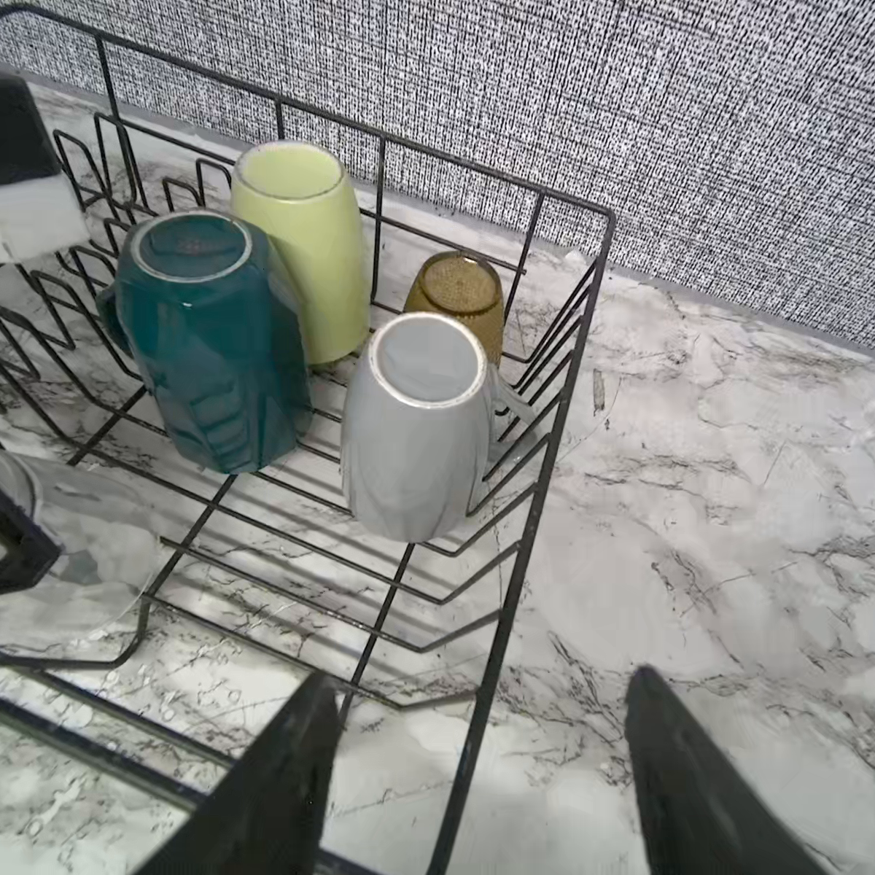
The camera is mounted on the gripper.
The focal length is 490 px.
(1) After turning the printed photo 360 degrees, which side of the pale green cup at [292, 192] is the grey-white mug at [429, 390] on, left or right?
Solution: right
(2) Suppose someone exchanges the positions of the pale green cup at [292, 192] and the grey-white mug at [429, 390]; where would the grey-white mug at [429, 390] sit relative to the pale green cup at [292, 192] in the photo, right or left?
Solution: left
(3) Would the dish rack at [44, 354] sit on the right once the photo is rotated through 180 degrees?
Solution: yes
